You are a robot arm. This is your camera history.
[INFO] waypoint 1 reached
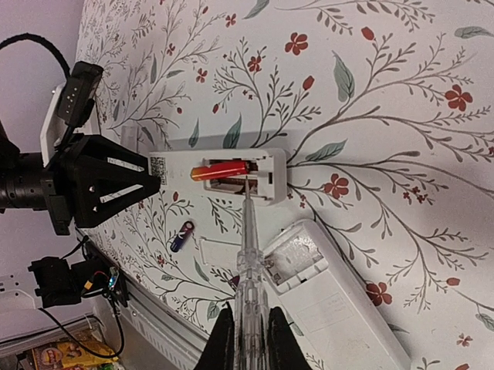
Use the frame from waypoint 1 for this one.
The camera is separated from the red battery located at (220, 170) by 17.5 centimetres.
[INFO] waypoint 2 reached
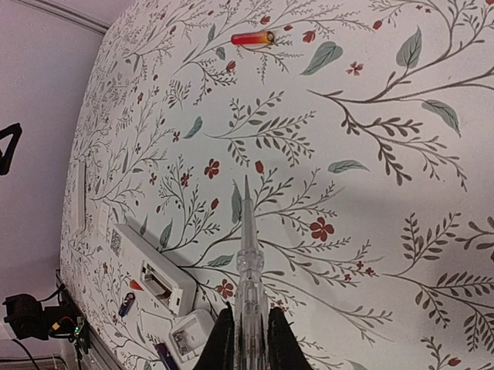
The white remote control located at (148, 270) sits 22.9 centimetres from the camera.
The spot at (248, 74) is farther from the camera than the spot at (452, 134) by 9.7 centimetres.
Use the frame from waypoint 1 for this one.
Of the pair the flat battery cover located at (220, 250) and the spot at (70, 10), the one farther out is the spot at (70, 10).
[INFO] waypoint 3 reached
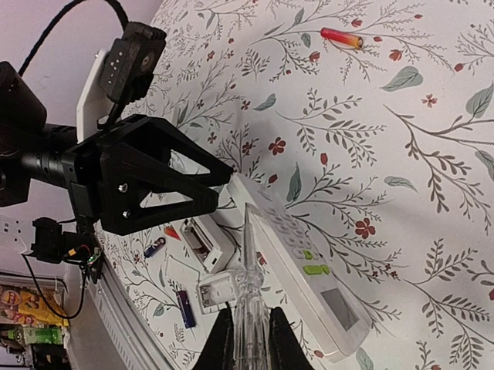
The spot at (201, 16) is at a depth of 39.5 centimetres.
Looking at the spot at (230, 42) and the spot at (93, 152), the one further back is the spot at (230, 42).
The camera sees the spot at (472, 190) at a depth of 12.1 centimetres.
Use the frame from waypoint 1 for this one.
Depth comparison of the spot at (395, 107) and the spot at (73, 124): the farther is the spot at (73, 124).
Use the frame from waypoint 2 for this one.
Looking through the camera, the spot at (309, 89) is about 16.6 centimetres away.
